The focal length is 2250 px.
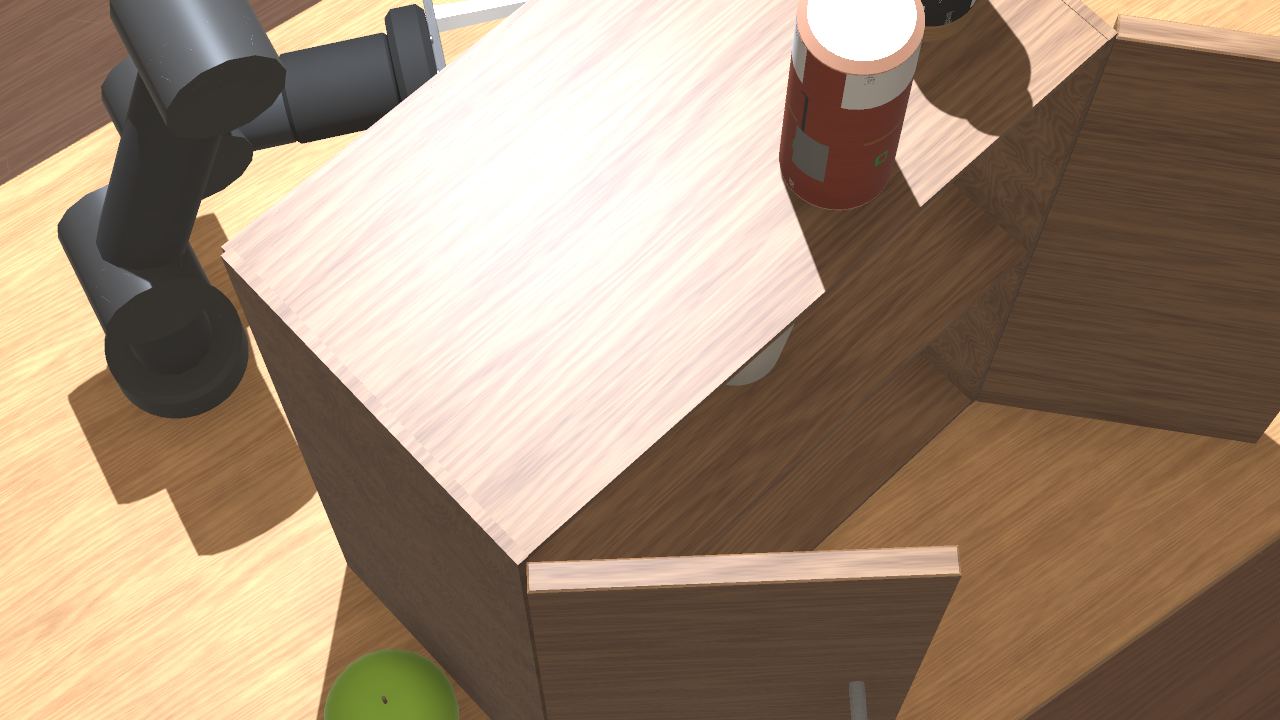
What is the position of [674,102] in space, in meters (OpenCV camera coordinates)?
(0.016, -0.121, 1.058)

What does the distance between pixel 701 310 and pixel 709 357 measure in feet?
0.08

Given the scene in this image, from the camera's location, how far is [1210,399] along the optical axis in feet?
4.75

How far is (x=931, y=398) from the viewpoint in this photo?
59.59 inches

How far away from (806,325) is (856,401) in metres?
0.05

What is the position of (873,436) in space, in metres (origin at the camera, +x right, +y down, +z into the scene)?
(0.156, 0.051, 1.503)

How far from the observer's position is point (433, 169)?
3.428ft

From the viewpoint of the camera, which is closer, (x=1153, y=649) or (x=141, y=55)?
(x=141, y=55)

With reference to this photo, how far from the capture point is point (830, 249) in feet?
3.38

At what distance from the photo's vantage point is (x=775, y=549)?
4.834ft

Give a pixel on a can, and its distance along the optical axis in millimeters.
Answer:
(848, 97), 934 millimeters

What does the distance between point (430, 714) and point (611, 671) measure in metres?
0.30

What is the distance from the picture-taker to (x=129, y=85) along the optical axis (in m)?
1.39

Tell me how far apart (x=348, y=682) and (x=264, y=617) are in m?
0.11

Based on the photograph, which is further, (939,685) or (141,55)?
(939,685)

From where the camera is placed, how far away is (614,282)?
3.357 ft

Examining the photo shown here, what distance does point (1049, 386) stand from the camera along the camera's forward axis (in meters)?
1.47

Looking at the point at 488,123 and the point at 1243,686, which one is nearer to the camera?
the point at 488,123
